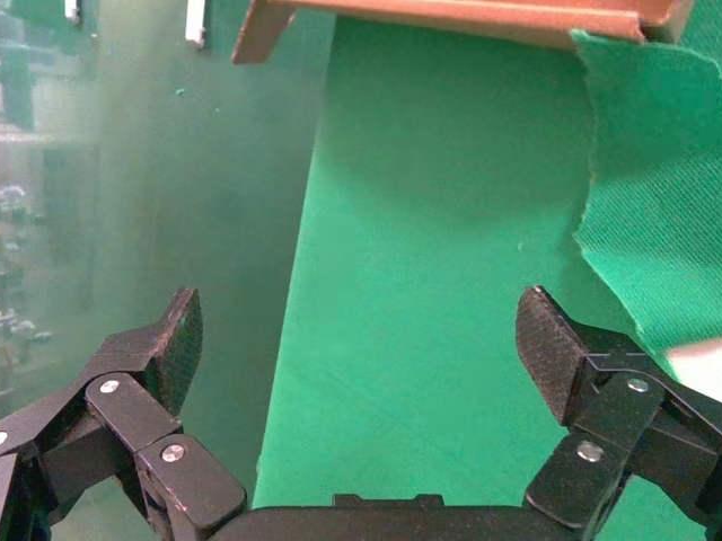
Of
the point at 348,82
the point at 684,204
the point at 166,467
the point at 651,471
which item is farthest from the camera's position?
the point at 348,82

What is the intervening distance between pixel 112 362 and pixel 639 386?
0.385ft

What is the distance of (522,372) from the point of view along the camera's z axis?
0.27 m

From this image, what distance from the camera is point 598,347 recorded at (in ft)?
0.41

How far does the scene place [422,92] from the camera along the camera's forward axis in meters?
0.27

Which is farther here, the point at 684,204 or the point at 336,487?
the point at 336,487

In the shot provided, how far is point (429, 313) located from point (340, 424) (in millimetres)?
123

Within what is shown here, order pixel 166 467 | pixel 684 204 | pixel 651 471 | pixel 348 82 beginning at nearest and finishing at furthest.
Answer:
pixel 166 467
pixel 651 471
pixel 684 204
pixel 348 82

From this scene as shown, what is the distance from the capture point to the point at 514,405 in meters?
0.27

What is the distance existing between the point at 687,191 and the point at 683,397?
0.13 m

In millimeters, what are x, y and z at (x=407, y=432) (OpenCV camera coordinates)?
(30, 106, 322)

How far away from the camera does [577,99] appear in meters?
0.23

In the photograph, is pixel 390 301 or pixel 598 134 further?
pixel 390 301

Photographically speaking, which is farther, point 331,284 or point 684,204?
point 331,284

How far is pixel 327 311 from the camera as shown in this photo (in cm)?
34.7

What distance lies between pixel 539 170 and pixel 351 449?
0.23m

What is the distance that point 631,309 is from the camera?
0.731ft

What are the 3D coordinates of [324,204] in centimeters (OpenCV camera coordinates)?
(-2.5, -4.4, 33.0)

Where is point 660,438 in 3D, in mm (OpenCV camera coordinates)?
(61, 34, 103)

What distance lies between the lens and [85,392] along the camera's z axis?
101mm

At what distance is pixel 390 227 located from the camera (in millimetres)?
300

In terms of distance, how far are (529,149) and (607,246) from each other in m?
0.06

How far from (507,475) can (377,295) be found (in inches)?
5.06
